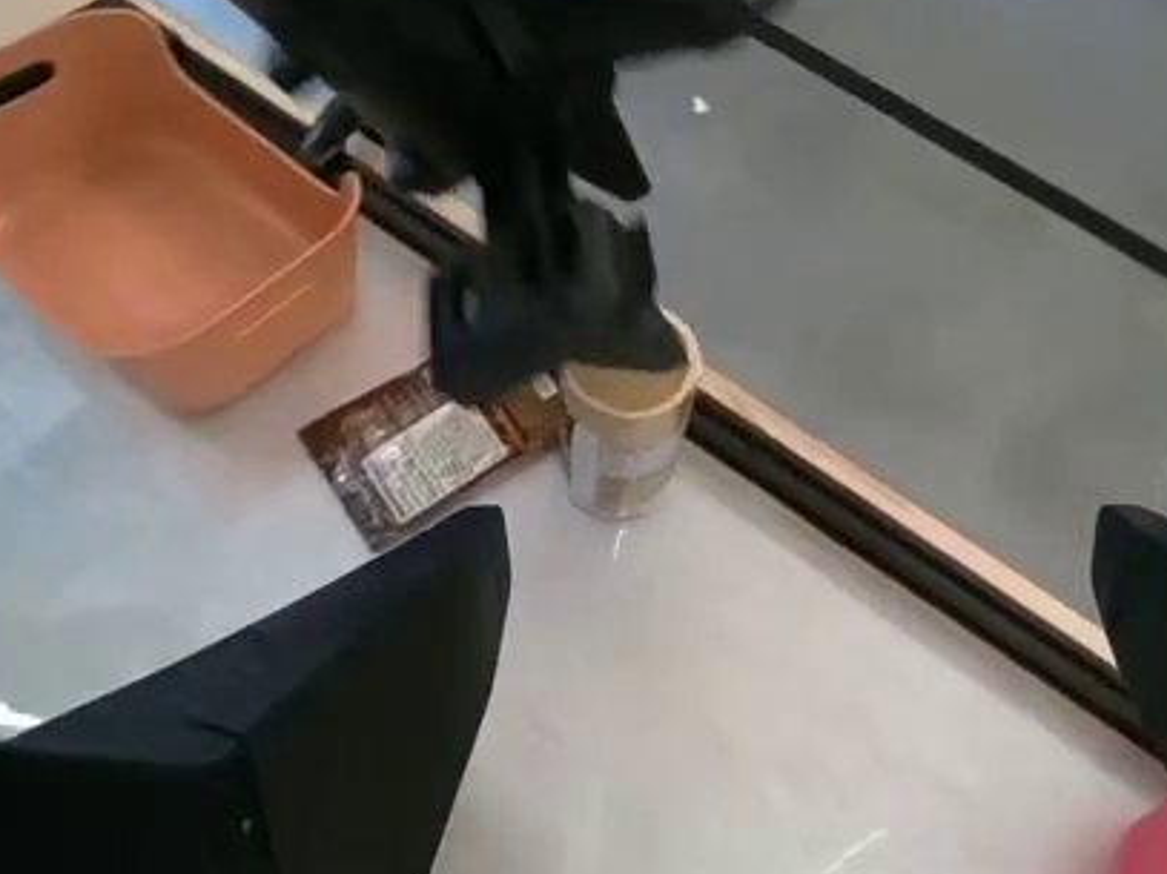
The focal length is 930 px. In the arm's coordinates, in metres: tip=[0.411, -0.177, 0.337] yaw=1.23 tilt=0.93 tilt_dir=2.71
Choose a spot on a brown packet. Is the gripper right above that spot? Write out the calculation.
Brown packet: at (402, 448)
Going straight down, the gripper lands at: (645, 851)
Offset right in the image ≈ -0.131 m
Offset up in the image ≈ 0.177 m
Image right, in the arm's axes = (cos(yaw), sin(yaw)) = (cos(1.23), sin(1.23)) = (0.334, 0.942)
Image up, in the arm's axes = (-sin(yaw), cos(yaw)) = (-0.942, 0.334)
Move = offset right × image right + offset up × image up = -0.131 × (0.334, 0.942) + 0.177 × (-0.942, 0.334) = (-0.210, -0.064) m
Goal = tip + move = (0.411, -0.177) + (-0.210, -0.064) = (0.201, -0.241) m
Length of the move = √((-0.210)² + (-0.064)²) = 0.220 m
Lined up (within 0.02 m)? 0.220 ≥ 0.02, so no
